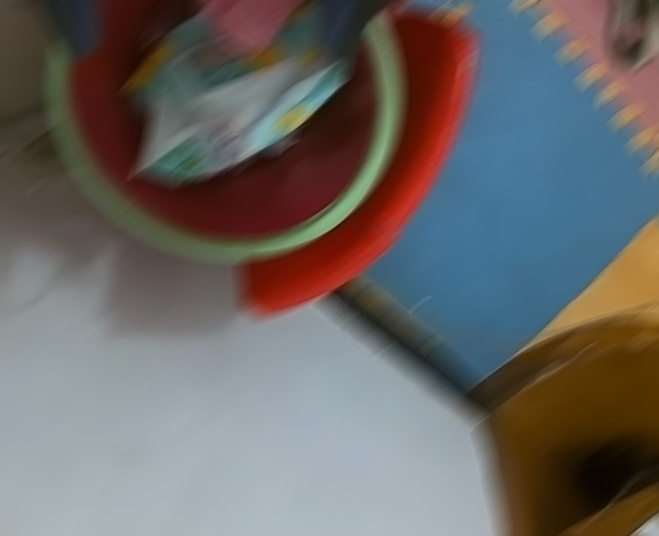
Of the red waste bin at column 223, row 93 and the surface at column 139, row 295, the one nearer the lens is the red waste bin at column 223, row 93.
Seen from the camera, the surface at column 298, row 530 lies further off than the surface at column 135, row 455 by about six centimetres.
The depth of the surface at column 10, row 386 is thirty-four centimetres.
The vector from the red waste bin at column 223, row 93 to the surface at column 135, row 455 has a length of thirty centimetres.
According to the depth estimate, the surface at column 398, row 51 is thirty-nine centimetres from the camera.
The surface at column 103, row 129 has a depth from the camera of thirty-nine centimetres.
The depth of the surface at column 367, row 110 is thirty-eight centimetres.
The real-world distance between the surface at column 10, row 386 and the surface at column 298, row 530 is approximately twenty-eight centimetres.
